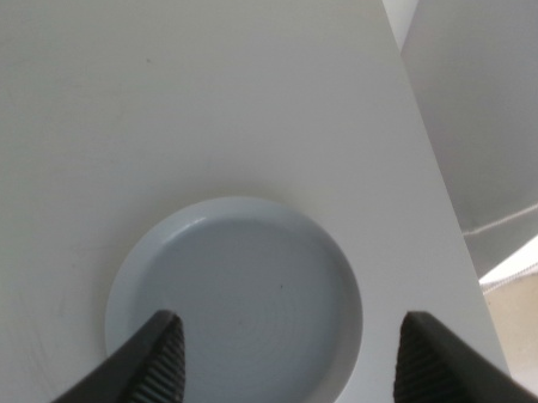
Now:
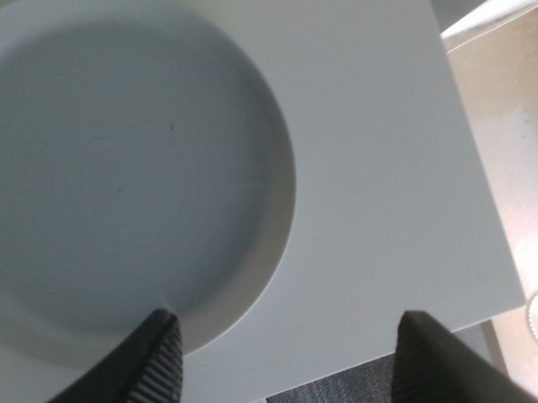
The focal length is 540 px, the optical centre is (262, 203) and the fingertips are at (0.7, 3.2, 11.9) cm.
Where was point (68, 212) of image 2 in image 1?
[204, 332]
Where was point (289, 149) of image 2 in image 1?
[359, 306]
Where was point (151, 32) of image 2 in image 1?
[276, 227]
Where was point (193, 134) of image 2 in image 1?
[294, 292]
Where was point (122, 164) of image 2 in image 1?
[244, 306]
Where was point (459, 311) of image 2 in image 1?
out of view
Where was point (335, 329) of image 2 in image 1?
out of view
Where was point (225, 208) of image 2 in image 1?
[310, 343]
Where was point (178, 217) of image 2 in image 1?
[277, 346]
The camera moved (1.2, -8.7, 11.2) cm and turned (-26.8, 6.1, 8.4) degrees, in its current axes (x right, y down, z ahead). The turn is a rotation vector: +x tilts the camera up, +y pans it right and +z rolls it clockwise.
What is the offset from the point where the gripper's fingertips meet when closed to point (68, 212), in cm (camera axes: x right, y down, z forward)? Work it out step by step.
Same point in image 1: (204, 332)
Lens distortion: small
With the camera's turn undone = (204, 332) rotated by (26.8, -6.1, -8.4) degrees = (145, 87)
Parallax in y = 87 - 212 = -125 px
Pixels from centre = 87 - 203 = -116 px
Depth = (focal length · move down - pixels from centre · move ahead) / parallax = (540 · (-8.7) - (-116) · 11.2) / (-125) = (-4698 - (-1299.2)) / (-125) = -3398.8 / (-125) = 27.2 cm
Right of the camera = (x - centre x) · depth / focal length = (68 - 262) · 27.2 / 540 = -9.8 cm
Down from the camera = (y - centre y) · depth / focal length = (212 - 203) · 27.2 / 540 = 0.5 cm
Offset = (right, down, depth) - fingertips = (-9.8, 0.5, 27.2) - (0.7, 3.2, 11.9) = (-10.5, -2.7, 15.3) cm
Between the fingers? no
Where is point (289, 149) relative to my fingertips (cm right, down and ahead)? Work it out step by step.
Same point in image 1: (359, 306)
Lens distortion: small
With the camera's turn undone = (359, 306) rotated by (26.8, -6.1, -8.4) degrees = (297, 38)
Parallax in y = 38 - 149 = -111 px
Pixels from centre = 38 - 203 = -165 px
Depth = (focal length · move down - pixels from centre · move ahead) / parallax = (540 · (-8.7) - (-165) · 11.2) / (-111) = (-4698 - (-1848)) / (-111) = -2850 / (-111) = 25.7 cm
Right of the camera = (x - centre x) · depth / focal length = (289 - 262) · 25.7 / 540 = 1.3 cm
Down from the camera = (y - centre y) · depth / focal length = (149 - 203) · 25.7 / 540 = -2.6 cm
Offset = (right, down, depth) - fingertips = (1.3, -2.6, 25.7) - (0.7, 3.2, 11.9) = (0.6, -5.8, 13.8) cm
Between the fingers? no
